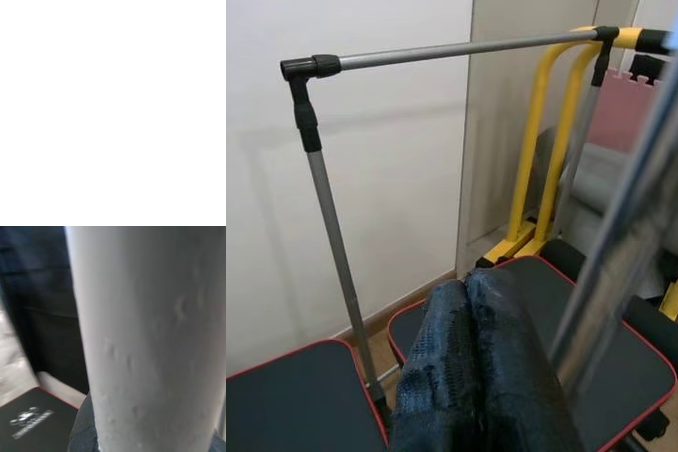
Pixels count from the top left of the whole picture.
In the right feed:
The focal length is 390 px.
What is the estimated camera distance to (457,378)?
65 mm

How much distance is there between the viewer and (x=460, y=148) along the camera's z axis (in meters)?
0.935

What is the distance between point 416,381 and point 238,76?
2.028ft

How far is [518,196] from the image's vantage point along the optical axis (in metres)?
1.157

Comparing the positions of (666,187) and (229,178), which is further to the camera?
(229,178)

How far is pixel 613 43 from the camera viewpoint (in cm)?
84.4

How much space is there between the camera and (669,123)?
114mm

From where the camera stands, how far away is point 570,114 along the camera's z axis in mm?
1007

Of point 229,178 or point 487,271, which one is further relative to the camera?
point 229,178

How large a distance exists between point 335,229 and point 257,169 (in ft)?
0.651

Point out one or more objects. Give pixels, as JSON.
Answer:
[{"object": "shiny pole", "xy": [631, 216]}]

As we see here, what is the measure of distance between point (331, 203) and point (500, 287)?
471 mm

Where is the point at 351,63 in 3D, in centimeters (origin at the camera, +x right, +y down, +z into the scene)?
(-11.9, -19.4, 45.1)

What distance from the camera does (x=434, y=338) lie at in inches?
2.90

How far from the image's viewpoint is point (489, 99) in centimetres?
101.0

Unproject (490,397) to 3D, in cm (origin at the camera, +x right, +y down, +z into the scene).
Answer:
(0.6, 2.8, 6.2)

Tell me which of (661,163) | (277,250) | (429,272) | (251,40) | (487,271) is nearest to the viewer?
(487,271)

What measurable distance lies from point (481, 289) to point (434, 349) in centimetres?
1.9
